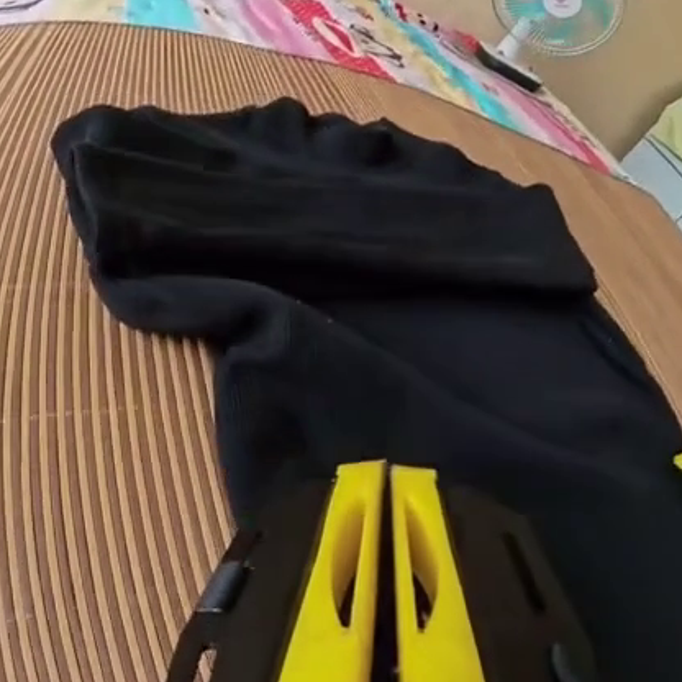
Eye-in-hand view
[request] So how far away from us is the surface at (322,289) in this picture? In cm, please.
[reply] About 36.1 cm
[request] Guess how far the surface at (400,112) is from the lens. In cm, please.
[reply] About 73.6 cm
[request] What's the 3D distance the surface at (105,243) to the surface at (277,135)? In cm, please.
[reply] About 24.2 cm
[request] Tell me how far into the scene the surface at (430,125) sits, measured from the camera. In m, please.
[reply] About 0.754 m
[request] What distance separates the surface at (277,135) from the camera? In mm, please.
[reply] About 474 mm
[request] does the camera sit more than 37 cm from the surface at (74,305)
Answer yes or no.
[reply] No
